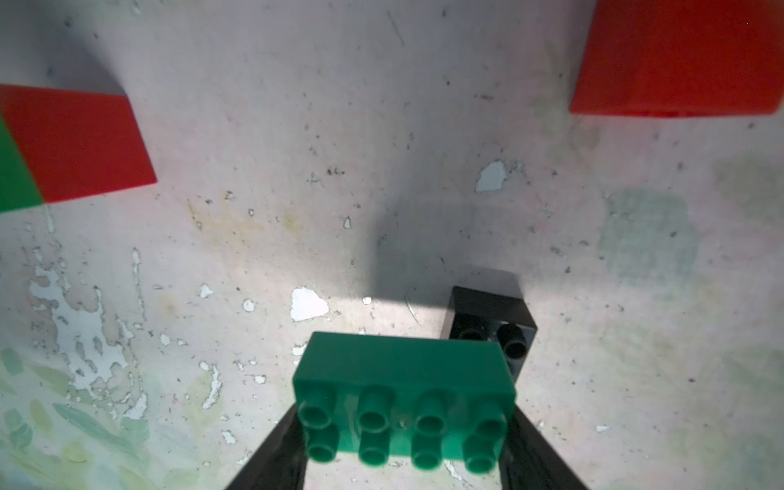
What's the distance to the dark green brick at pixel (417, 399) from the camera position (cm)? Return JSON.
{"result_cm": 7.9}
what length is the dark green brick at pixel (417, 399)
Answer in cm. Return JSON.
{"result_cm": 6.2}
